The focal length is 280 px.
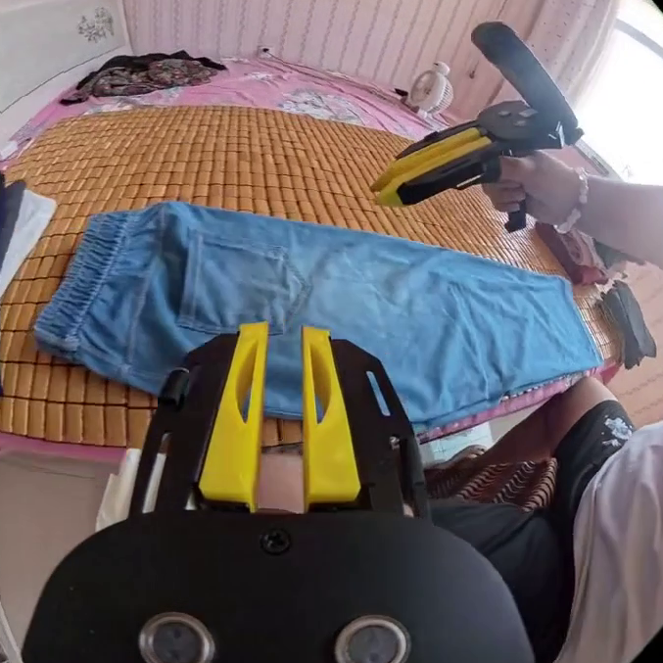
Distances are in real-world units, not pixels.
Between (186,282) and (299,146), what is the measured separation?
505mm

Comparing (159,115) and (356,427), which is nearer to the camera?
(356,427)

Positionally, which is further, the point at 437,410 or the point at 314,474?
the point at 437,410

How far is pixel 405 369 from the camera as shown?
346mm

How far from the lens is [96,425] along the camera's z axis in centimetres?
20.3

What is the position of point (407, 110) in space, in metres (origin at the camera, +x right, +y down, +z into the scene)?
(0.455, -1.154, 1.169)

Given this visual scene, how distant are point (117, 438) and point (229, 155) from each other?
556 mm

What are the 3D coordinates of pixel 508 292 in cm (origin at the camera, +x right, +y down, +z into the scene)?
(38.1, -7.9, 52.9)

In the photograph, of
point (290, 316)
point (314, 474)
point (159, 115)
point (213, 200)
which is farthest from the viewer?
point (159, 115)

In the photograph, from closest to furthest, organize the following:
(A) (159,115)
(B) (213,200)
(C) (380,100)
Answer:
(B) (213,200), (A) (159,115), (C) (380,100)

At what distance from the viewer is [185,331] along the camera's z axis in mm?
265

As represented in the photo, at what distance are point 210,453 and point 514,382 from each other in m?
0.47

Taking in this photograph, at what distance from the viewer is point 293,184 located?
0.49m

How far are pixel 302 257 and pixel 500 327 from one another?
14.63 inches

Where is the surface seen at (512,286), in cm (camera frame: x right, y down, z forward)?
(40.8, -9.5, 54.9)

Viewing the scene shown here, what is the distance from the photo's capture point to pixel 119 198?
34.4cm

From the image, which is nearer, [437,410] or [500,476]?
[437,410]

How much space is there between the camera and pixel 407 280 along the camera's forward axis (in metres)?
0.43

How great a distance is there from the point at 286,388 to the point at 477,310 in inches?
14.31

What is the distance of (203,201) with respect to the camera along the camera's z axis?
393mm

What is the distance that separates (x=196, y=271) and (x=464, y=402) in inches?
15.14

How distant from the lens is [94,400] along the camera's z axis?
0.696 feet

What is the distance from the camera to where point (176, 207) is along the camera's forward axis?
1.017 ft
